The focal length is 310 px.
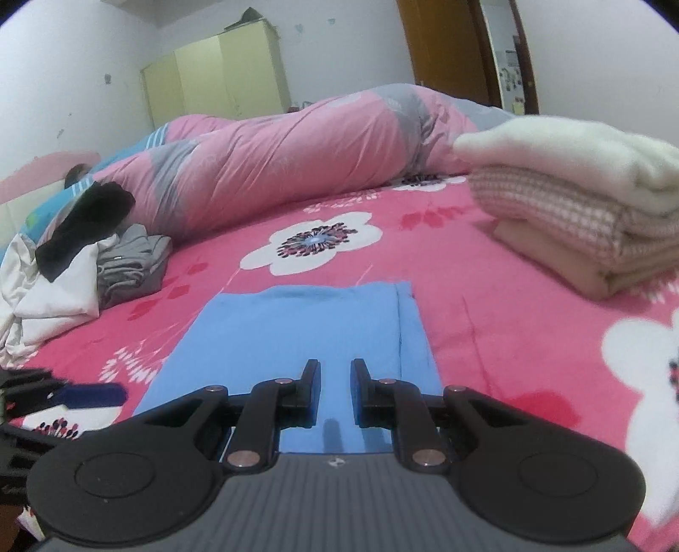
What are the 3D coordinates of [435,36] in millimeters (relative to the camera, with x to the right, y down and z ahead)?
(724, -1861, 1682)

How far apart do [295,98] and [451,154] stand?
1940 mm

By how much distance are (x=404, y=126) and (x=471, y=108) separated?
31.8 centimetres

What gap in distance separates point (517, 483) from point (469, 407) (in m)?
0.029

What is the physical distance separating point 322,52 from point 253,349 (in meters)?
2.609

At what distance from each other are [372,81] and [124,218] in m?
2.220

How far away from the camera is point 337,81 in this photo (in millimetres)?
2116

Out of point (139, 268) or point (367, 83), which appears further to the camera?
point (367, 83)

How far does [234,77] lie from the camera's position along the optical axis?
1.791 metres

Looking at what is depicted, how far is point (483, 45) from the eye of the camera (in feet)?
5.916

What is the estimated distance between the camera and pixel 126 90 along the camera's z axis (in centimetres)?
156.7

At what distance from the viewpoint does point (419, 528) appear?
0.127ft

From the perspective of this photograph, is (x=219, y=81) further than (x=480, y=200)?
Yes

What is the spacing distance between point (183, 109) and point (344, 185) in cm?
188.1

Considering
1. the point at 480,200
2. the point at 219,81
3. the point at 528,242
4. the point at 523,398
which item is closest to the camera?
the point at 523,398

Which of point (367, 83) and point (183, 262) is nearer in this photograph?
point (183, 262)

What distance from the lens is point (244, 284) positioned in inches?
17.87

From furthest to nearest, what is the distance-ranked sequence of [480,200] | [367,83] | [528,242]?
[367,83] → [480,200] → [528,242]

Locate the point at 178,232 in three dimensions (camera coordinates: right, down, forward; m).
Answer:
(-0.389, -0.145, 0.710)

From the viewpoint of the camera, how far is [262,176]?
0.680m

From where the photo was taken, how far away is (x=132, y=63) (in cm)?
156.8

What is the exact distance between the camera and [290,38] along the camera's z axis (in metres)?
1.947

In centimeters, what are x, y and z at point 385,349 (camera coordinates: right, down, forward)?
(3.7, 4.3, 23.1)
